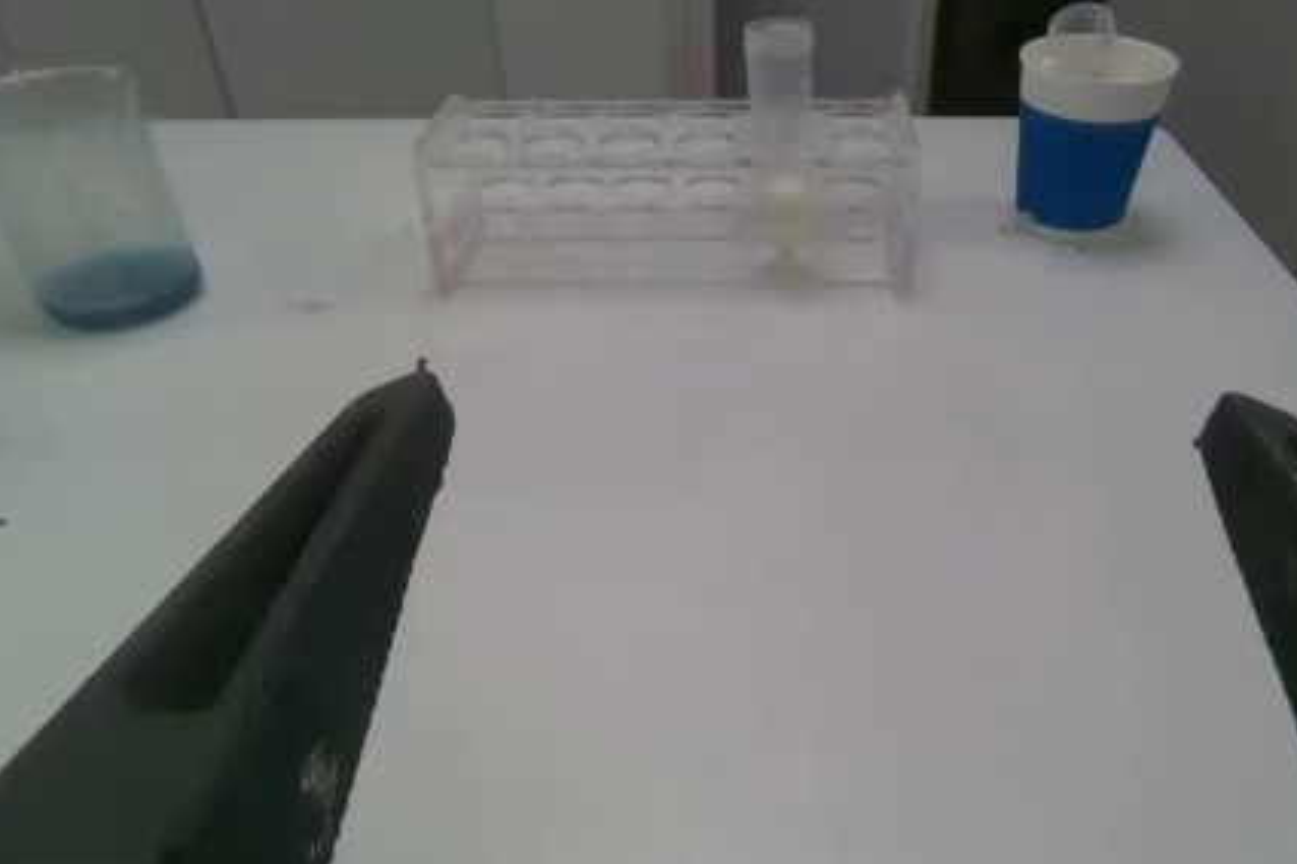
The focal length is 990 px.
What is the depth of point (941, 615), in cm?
33.0
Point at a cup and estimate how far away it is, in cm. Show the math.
Pixel: (1100, 71)
Opposite edges: (1022, 101), (1145, 147)
Size in the image = √((1145 - 1022)² + (147 - 101)²) = 131 px
Actual size ≈ 6.6 cm
Depth = focal length · actual size / size in the image = 990 · 6.6 / 131 = 49.9 cm
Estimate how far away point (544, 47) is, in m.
1.289
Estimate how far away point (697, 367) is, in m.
0.442
